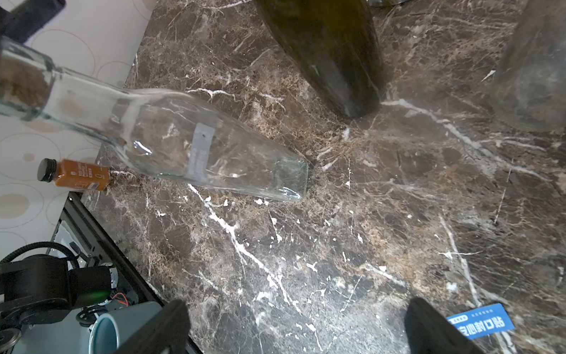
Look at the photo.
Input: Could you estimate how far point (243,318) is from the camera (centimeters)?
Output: Approx. 32.5cm
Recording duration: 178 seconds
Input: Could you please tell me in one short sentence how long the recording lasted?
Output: The recording lasted 178 seconds.
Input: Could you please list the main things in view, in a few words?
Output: Glass bottles, small orange-brown bottle, blue label, marbled surface, black equipment
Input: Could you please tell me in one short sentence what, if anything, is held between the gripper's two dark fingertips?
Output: Nothing is held between the gripper's fingertips.
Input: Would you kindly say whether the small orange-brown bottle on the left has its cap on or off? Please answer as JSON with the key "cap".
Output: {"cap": "on"}
